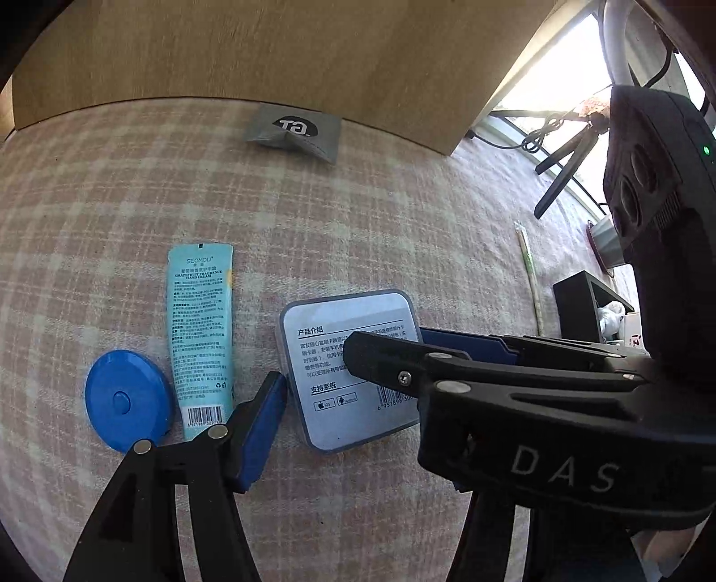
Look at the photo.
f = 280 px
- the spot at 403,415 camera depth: 12 centimetres
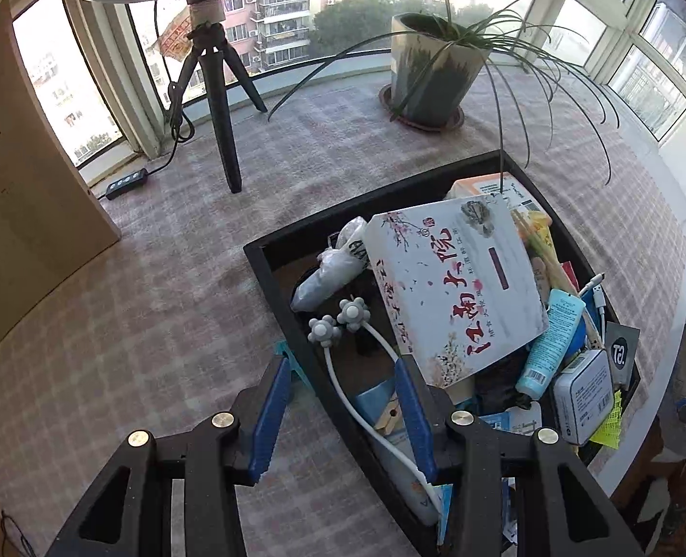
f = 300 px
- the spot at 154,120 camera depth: 29 centimetres
